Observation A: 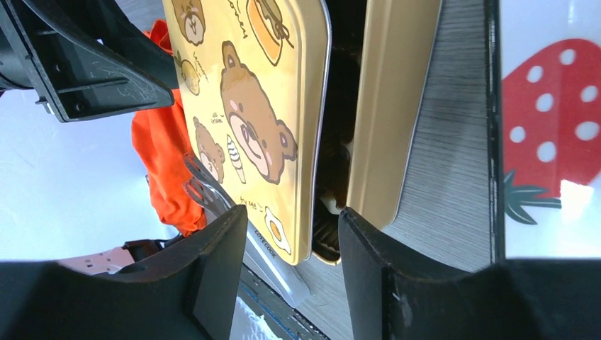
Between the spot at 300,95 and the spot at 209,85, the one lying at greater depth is the spot at 209,85.
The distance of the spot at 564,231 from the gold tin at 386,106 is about 0.100 metres.
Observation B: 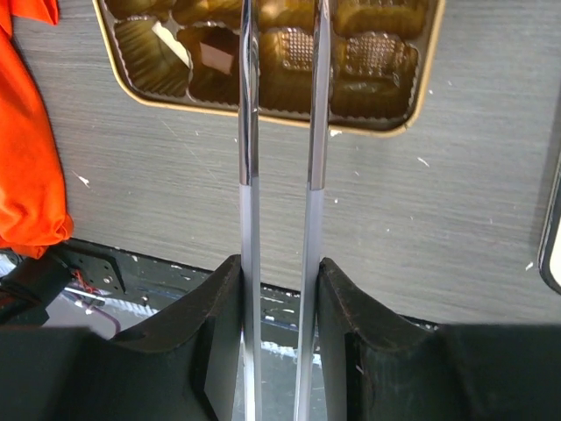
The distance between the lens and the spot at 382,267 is 0.342 metres.
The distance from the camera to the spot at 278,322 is 0.450 metres.
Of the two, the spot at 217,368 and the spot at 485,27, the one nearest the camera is the spot at 217,368.
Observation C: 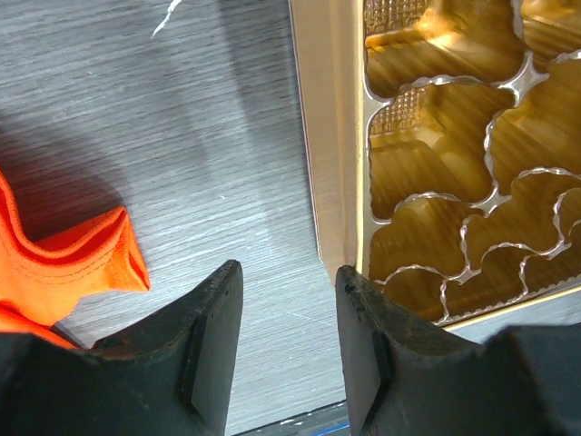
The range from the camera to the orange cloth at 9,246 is 0.124 metres.
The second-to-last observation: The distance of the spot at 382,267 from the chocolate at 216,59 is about 0.226 metres.
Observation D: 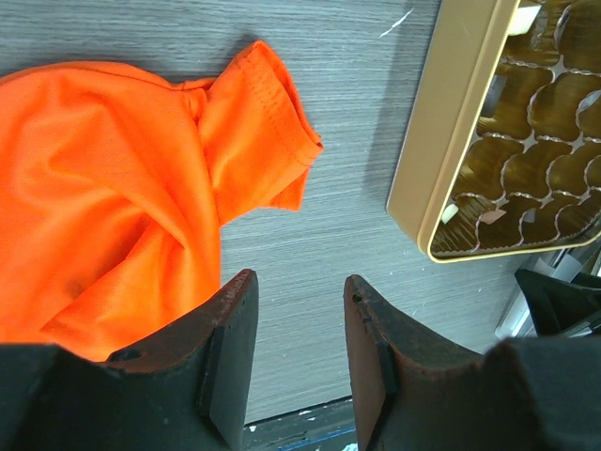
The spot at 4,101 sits 0.182 metres from the camera.
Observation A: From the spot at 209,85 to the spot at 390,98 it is 0.130 metres.
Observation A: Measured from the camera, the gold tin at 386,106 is 0.151 metres away.
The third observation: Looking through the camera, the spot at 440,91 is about 0.147 metres away.
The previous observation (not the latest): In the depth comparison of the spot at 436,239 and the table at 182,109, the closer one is the table at 182,109.
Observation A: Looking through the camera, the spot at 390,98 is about 0.150 metres away.
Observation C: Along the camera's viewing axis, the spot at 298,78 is 0.145 metres out.
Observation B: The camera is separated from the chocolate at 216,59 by 0.220 metres.
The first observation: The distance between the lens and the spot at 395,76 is 0.145 metres.
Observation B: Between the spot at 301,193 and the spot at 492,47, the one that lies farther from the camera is the spot at 301,193.
